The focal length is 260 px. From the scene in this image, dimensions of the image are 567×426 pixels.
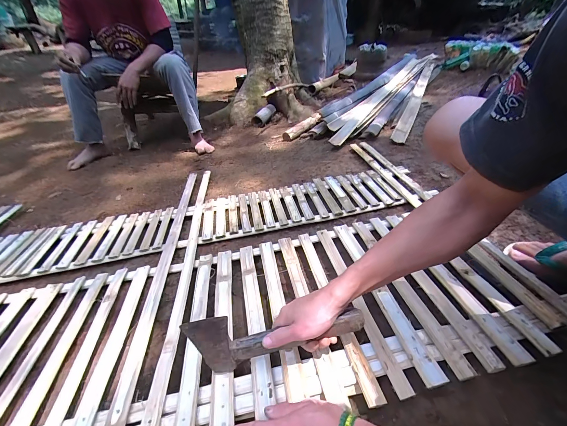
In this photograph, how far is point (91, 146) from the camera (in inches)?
54.51

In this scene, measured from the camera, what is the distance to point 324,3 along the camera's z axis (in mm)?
1878

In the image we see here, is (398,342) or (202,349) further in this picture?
(398,342)

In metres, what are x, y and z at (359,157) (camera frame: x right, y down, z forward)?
(0.311, -0.228, 1.089)

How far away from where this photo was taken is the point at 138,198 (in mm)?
1045

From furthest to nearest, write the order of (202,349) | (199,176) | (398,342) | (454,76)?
(454,76) > (199,176) > (398,342) > (202,349)

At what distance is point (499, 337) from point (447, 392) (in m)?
0.130

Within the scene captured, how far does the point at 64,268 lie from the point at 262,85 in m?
1.569

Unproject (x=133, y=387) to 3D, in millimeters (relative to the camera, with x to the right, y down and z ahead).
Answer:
(-246, 286, 435)

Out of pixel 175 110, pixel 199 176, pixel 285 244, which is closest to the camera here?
pixel 285 244

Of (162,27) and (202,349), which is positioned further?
(162,27)

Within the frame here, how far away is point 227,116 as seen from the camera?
1864mm

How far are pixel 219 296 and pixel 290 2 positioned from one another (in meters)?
1.794

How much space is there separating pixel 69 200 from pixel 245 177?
2.360 ft

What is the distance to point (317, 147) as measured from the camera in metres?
1.239

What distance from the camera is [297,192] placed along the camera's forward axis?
2.934 feet

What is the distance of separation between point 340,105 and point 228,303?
120.5cm

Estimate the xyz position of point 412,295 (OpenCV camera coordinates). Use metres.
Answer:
(0.255, 0.162, 0.521)

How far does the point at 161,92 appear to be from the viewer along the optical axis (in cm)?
150.5

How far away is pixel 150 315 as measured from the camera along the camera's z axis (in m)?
0.534

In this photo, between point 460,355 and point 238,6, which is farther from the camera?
point 238,6

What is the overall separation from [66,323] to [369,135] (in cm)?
125.3

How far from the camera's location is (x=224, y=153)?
54.17 inches
